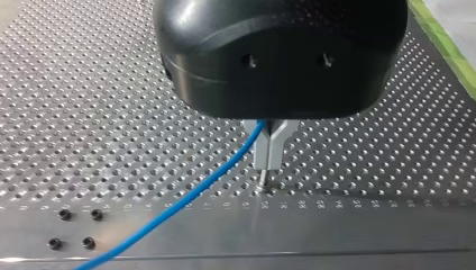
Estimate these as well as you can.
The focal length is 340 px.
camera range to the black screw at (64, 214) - 0.334 m.
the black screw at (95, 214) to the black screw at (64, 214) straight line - 0.030 m.
